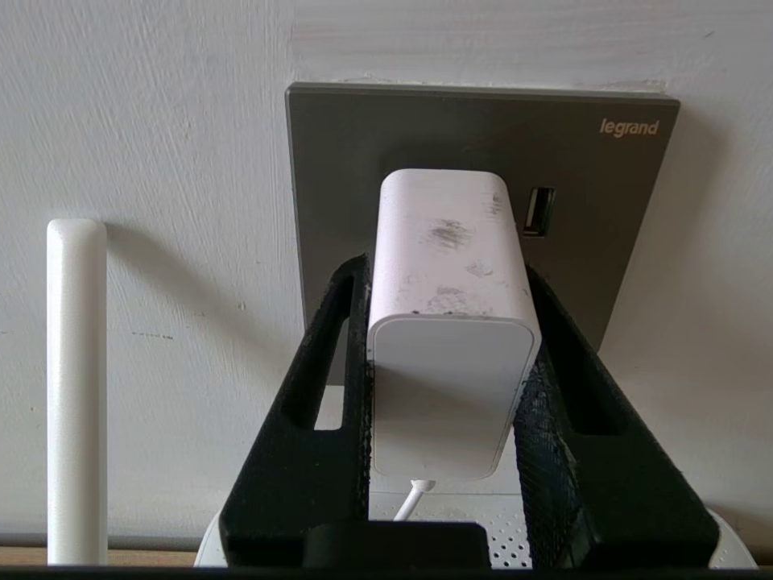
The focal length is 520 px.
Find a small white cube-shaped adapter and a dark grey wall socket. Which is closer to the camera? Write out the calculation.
Small white cube-shaped adapter: at (448, 322), depth ≈ 9.0 cm
Dark grey wall socket: at (599, 209), depth ≈ 12.9 cm
Compare the depths: 9.0 < 12.9
Closer to the camera: small white cube-shaped adapter
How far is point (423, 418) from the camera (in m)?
0.108
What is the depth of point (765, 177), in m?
0.133
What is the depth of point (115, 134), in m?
0.129
